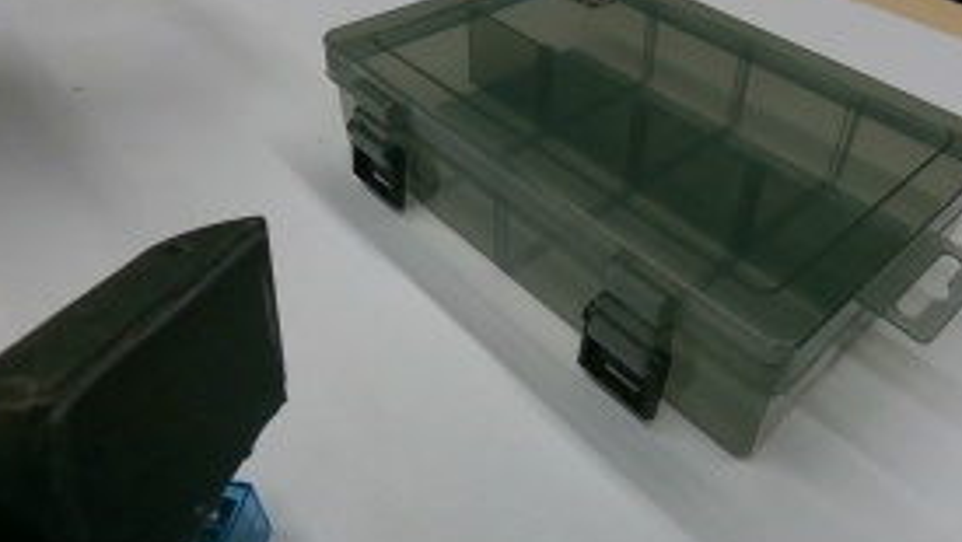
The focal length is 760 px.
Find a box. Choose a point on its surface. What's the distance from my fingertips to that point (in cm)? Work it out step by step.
Where the fingertips would meet: at (643, 242), depth ≈ 11.2 cm
Box: at (701, 183), depth ≈ 25.5 cm
Ahead = object depth - fingertip depth = 25.5 - 11.2 = 14.3 cm
Right of the fingertips ≈ 3.1 cm
Down from the fingertips ≈ -1.1 cm
Distance = √(ahead² + right² + down²) = √(14.3² + 3.1² + (-1.1)²) = 14.7 cm
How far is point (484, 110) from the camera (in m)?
0.321
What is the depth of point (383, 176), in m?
0.268
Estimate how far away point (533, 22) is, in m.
0.341
